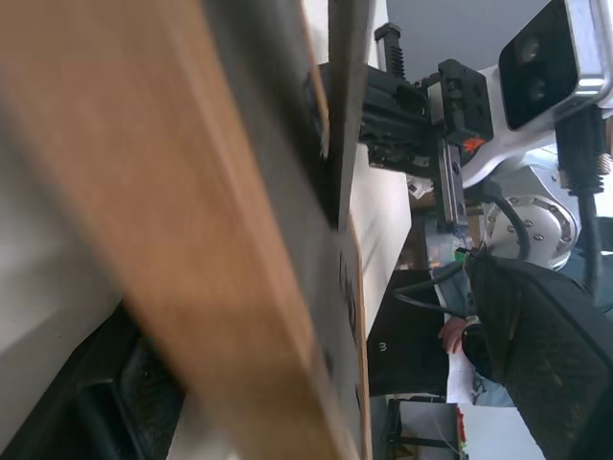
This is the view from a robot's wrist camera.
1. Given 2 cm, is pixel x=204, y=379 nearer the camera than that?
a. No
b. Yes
a. No
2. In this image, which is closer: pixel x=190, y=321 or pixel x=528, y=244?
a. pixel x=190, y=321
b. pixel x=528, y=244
a. pixel x=190, y=321
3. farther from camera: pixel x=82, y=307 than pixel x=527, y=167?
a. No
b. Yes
a. No
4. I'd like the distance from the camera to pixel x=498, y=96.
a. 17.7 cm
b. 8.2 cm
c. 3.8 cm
a. 17.7 cm
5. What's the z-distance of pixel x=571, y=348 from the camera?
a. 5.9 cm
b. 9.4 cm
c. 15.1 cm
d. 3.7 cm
a. 5.9 cm
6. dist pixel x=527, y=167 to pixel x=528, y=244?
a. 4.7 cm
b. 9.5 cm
a. 4.7 cm
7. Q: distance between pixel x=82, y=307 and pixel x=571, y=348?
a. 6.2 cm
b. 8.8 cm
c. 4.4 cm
b. 8.8 cm
